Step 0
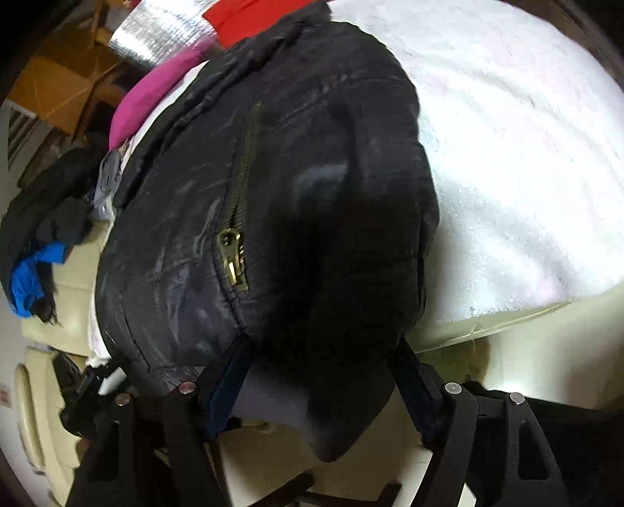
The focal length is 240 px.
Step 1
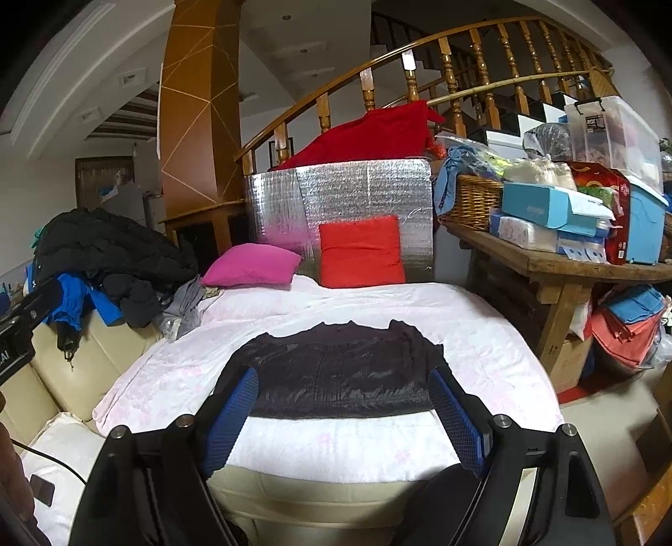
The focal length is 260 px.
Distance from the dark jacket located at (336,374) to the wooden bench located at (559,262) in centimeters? 63.0
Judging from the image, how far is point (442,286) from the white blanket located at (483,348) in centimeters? 47.0
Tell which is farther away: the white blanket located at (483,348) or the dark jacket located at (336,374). white blanket
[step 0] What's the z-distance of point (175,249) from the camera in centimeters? 13.2
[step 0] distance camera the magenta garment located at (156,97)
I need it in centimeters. 46.0
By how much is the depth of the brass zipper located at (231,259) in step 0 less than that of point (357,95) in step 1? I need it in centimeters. 318.5
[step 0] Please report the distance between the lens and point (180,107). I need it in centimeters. 20.9
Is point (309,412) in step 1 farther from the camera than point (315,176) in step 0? yes
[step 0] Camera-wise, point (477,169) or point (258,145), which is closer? point (477,169)
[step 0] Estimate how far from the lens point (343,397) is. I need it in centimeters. 10.1
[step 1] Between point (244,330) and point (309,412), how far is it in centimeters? 45.0
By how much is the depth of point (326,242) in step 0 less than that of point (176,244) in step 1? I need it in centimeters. 104.4
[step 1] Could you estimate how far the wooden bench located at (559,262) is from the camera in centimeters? 49.6
